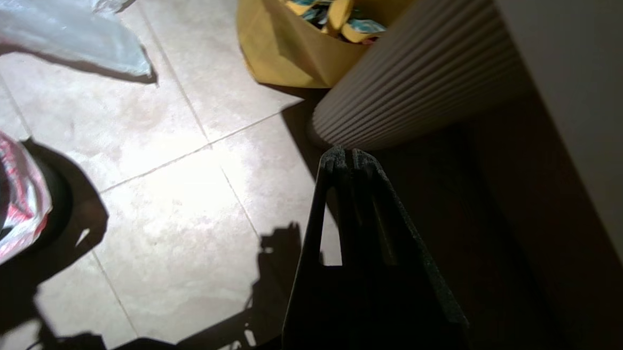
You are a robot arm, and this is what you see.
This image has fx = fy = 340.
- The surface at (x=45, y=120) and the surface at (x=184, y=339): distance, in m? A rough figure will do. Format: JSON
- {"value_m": 0.53}
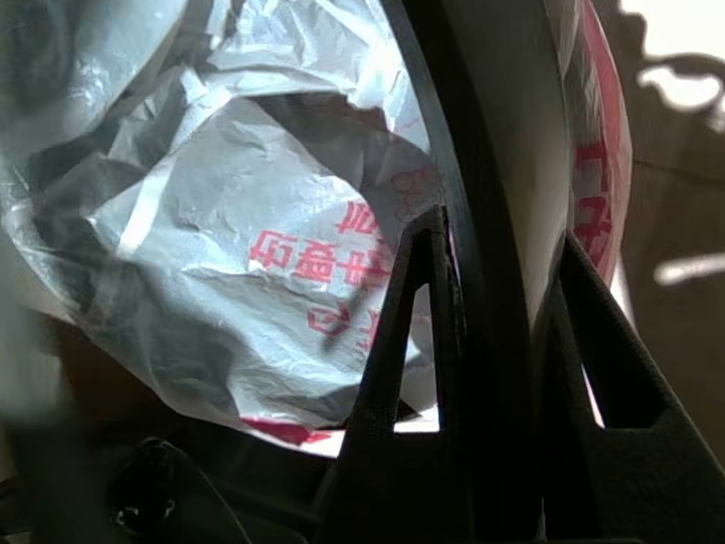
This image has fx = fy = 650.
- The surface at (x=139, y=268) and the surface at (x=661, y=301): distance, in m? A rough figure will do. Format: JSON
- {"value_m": 0.40}
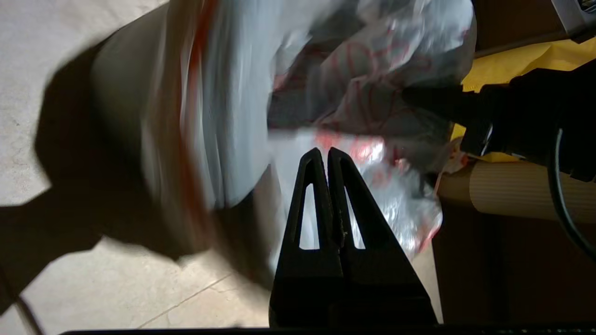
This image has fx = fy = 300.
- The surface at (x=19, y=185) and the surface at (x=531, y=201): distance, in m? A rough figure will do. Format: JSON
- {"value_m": 0.79}
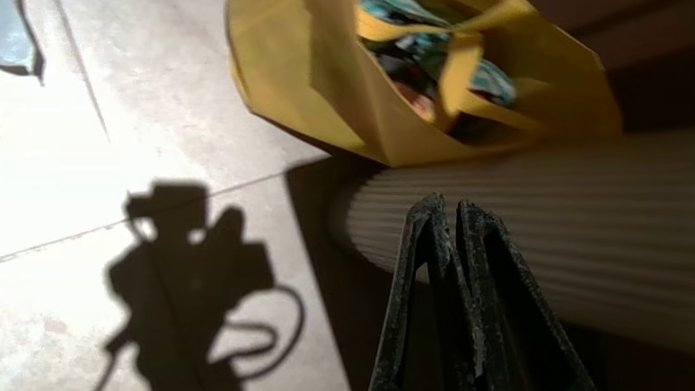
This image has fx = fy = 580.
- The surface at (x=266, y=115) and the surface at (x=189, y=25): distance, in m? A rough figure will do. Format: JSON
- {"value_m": 0.13}
